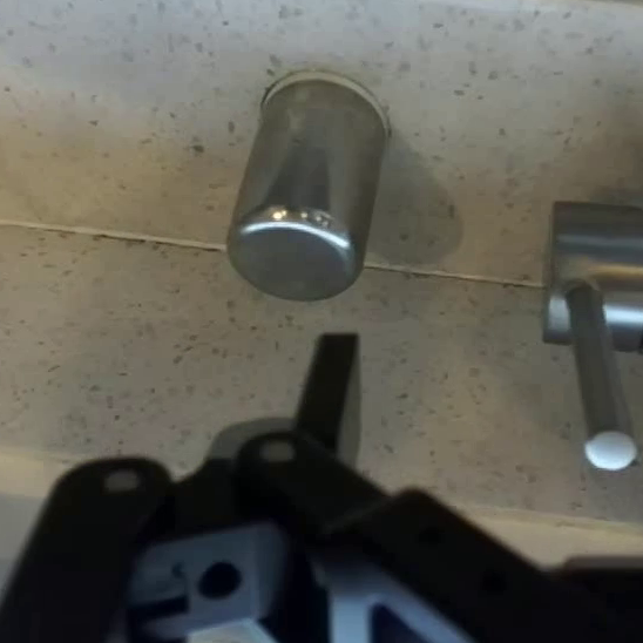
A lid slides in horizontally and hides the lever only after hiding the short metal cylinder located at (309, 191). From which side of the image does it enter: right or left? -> Left.
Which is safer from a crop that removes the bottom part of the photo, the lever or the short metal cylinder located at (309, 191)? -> The short metal cylinder.
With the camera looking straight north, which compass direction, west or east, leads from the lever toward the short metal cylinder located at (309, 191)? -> West.
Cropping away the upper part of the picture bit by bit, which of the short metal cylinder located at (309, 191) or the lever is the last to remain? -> The lever.
